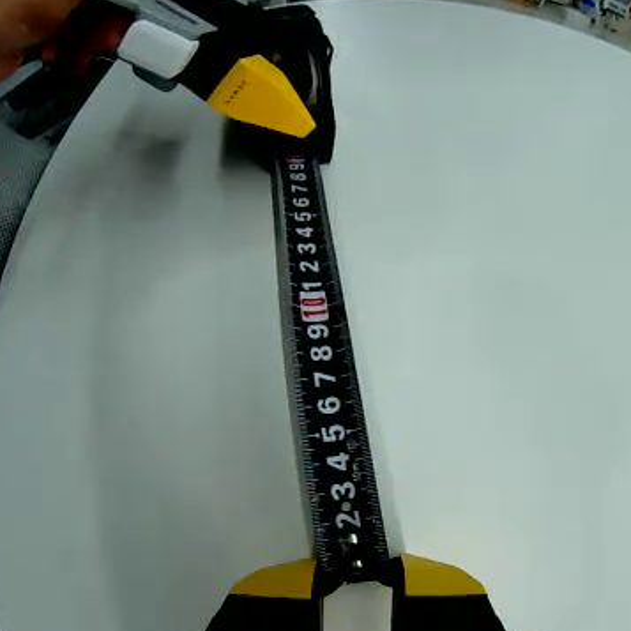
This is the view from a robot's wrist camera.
For this image, determine the depth of the tape measure at (336, 462). In inches, please.
4.5 in
Quick check: width of the tape measure at (336, 462)? In inches, please.
0.9 in
